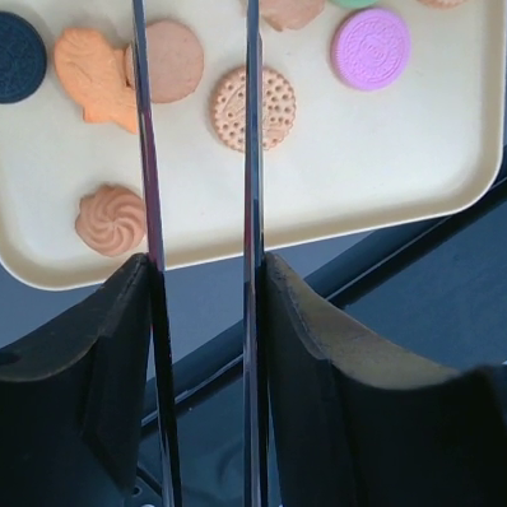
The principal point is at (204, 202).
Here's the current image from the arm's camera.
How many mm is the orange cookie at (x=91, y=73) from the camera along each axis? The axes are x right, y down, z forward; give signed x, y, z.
(-57, -65, 252)
